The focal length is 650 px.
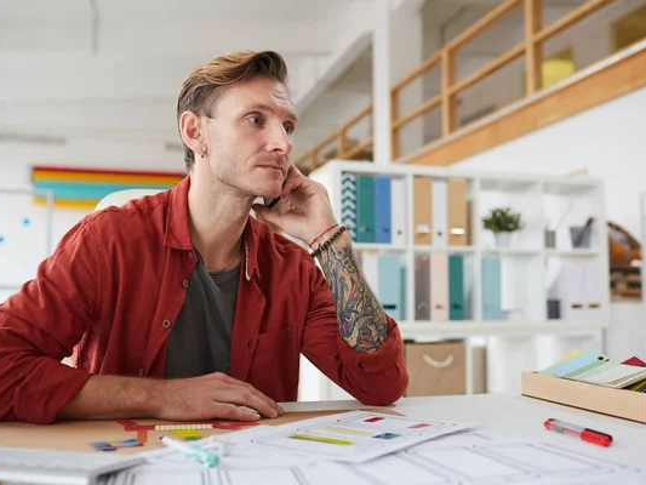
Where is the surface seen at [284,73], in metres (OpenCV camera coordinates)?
(-0.09, -0.40, 1.53)

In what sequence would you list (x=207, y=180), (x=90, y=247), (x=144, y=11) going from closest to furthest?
(x=90, y=247) → (x=207, y=180) → (x=144, y=11)

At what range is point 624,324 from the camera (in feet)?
11.6

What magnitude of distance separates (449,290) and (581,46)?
17.0 feet

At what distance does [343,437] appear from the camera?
0.89 metres

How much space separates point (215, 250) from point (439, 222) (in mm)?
1917

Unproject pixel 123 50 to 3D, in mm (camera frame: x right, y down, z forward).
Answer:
(-2167, -2081, 6954)

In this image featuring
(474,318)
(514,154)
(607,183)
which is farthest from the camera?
(514,154)

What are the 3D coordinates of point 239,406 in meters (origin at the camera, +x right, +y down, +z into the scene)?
(-0.13, 0.26, 1.04)

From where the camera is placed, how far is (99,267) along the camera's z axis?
1262 mm

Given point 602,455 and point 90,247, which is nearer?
point 602,455

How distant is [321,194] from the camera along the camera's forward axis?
1514 millimetres

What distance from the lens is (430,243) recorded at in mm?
3177

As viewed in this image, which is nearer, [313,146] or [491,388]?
[491,388]

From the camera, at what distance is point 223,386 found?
3.45 feet

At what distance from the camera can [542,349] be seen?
11.6ft

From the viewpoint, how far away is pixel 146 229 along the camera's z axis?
4.46ft

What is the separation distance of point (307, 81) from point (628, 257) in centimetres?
551

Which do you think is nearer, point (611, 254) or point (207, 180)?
point (207, 180)

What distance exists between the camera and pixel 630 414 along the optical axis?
1.07 meters

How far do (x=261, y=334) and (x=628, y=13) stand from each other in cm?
680

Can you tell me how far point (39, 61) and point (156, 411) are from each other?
280 inches

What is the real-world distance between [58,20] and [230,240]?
255 inches
